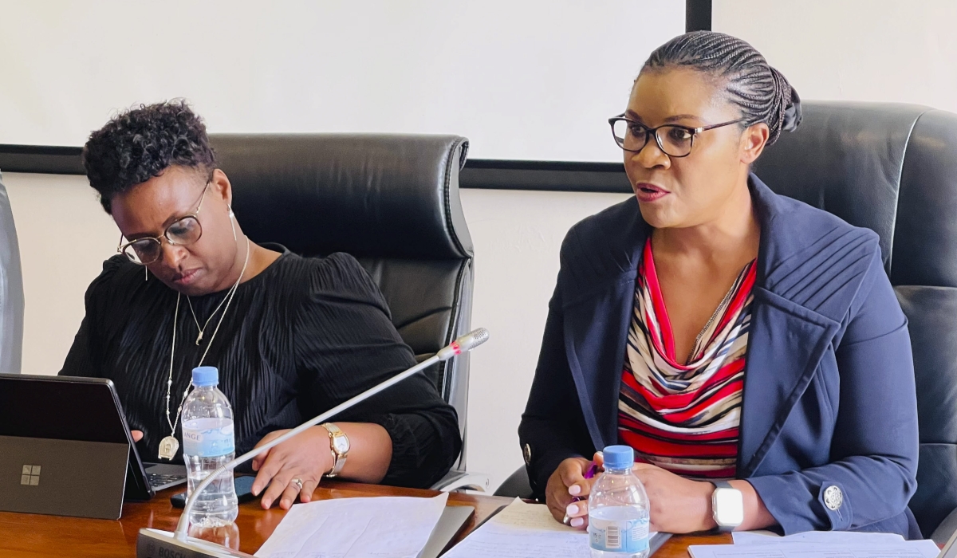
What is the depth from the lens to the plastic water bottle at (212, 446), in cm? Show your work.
Opposite edges: (203, 366), (214, 527)
Real size across the line of sight ~ 21.2 cm
Apparent size = sqrt((214 - 203)**2 + (527 - 366)**2) = 161 px
Focal length ~ 2720 px
Distance = focal length * real size / apparent size = 2720 * 21.2 / 161 = 358.2 cm
